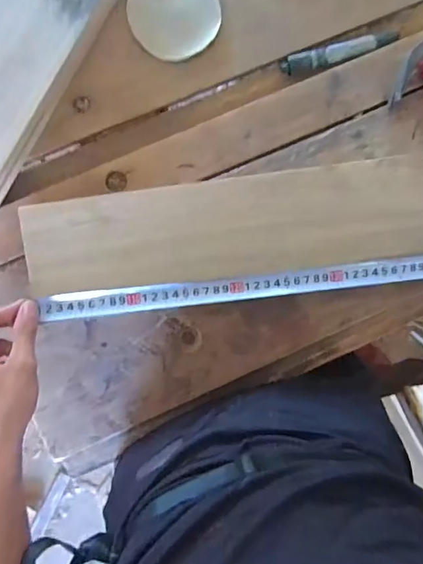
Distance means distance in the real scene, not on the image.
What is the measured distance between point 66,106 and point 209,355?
30.0cm

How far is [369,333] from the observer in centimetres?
50.7

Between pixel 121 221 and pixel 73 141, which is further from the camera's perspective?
pixel 73 141

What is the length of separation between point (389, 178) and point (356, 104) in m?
0.096

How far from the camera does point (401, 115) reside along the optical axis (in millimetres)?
470

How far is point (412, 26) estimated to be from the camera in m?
0.477

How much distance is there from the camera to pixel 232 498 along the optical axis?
340 millimetres

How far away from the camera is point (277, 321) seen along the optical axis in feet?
1.568

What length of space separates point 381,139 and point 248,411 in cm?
31.8

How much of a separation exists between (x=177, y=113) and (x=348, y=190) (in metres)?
0.200

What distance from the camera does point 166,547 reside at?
32.5 cm

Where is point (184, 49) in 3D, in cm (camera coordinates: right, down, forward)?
(-2.8, -24.4, 46.3)

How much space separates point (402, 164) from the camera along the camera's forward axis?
43.9cm

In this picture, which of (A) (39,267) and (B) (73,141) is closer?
(A) (39,267)

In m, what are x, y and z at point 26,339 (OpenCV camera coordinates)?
(-0.163, 0.050, 0.412)

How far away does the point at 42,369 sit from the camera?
0.480m

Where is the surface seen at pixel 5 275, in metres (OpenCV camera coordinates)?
(-0.211, -0.008, 0.476)

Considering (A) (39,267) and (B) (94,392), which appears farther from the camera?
(B) (94,392)

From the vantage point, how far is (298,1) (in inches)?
18.30

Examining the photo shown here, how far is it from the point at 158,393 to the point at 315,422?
0.540 ft

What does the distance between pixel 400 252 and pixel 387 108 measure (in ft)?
0.526
